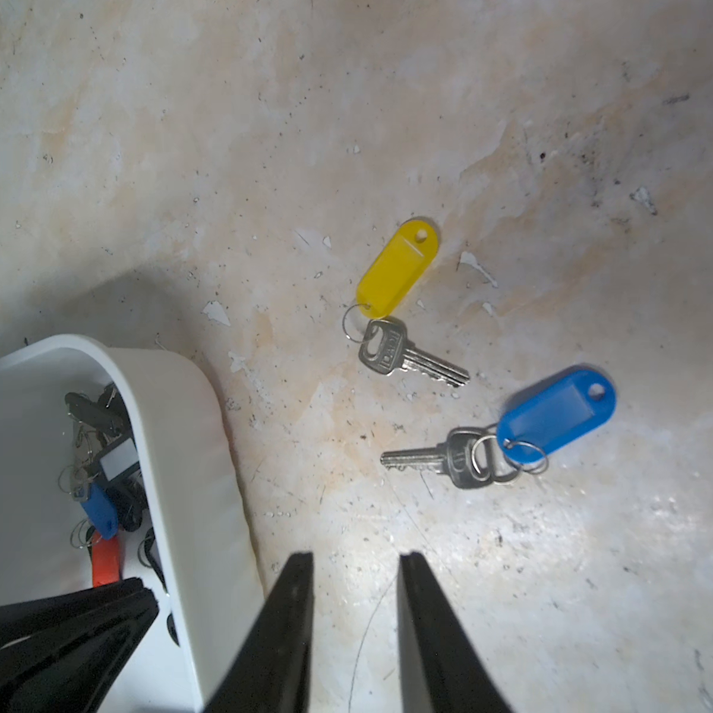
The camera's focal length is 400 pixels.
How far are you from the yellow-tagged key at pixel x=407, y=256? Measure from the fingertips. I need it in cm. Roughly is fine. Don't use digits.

thirteen centimetres

